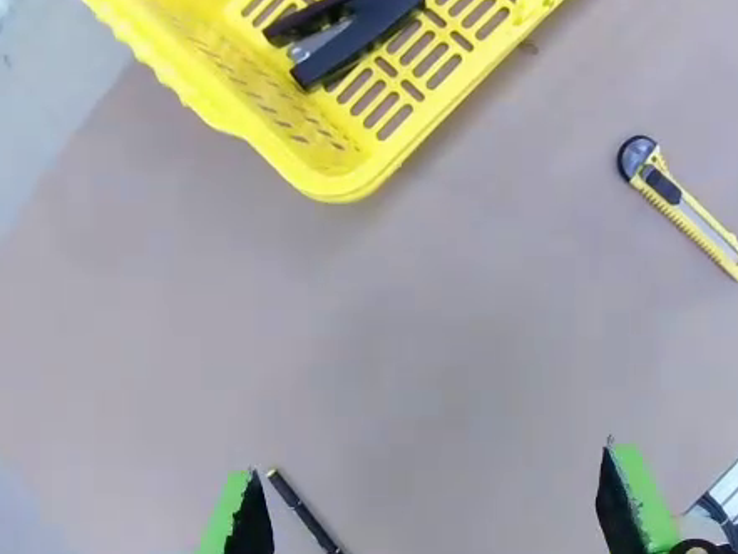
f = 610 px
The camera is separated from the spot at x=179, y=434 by nineteen inches.
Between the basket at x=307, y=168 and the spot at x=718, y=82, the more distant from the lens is the spot at x=718, y=82.
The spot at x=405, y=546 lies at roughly eighteen inches from the camera.
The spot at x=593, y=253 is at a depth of seventeen inches.
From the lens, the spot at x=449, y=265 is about seventeen inches away.
